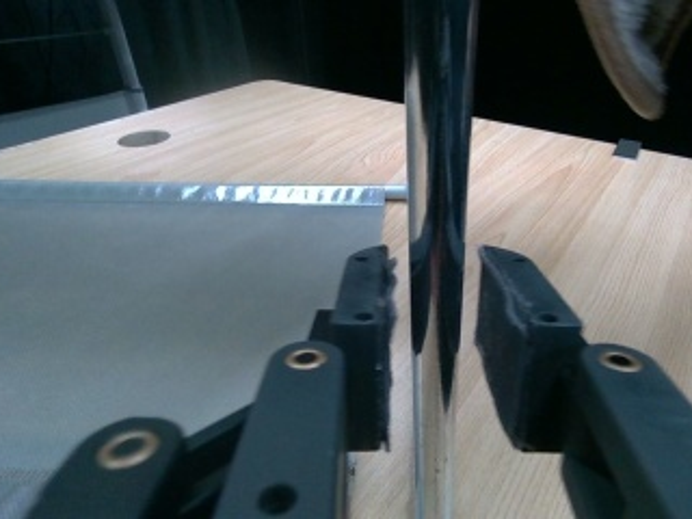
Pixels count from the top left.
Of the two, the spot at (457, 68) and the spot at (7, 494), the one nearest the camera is the spot at (457, 68).
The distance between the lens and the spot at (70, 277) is 29.8 cm.
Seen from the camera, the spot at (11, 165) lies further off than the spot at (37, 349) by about 20.8 cm.
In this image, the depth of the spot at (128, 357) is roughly 23.8 cm.
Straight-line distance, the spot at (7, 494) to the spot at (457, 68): 21.4 cm.
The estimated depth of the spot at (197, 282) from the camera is 28.7 cm.
